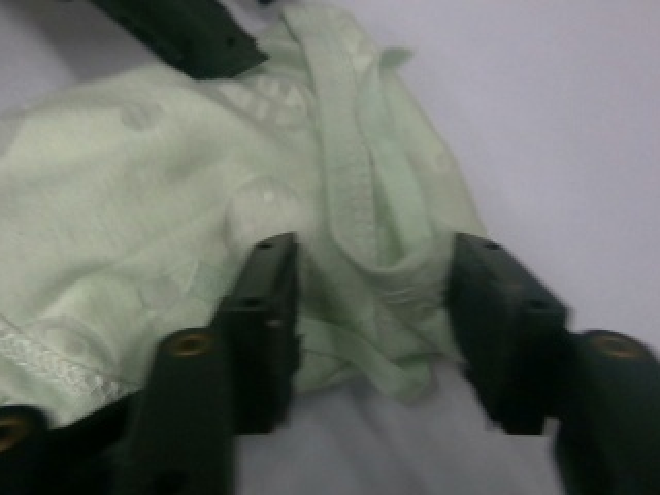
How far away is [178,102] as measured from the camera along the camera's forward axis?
10.4 cm

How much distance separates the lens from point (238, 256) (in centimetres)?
8.8

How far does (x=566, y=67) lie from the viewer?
0.549 ft

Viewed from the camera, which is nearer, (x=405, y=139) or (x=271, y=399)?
(x=271, y=399)

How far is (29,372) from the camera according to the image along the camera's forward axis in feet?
0.238

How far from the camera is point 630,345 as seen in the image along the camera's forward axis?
6.7cm

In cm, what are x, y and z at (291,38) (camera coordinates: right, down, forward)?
(-1.0, -5.7, 12.1)

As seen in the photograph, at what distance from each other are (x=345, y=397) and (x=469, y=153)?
8.5cm

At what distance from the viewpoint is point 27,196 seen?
9.1 centimetres

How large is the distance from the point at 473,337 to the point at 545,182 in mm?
87

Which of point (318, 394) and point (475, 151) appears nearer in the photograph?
point (318, 394)

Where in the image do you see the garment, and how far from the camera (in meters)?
[108, 256], 0.087 meters

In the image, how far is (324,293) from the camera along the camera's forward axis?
9.1 centimetres

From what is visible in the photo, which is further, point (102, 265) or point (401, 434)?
point (401, 434)

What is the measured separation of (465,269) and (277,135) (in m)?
0.048

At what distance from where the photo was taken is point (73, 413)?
0.072 m

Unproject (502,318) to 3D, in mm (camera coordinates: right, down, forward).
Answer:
(28, 11, 72)
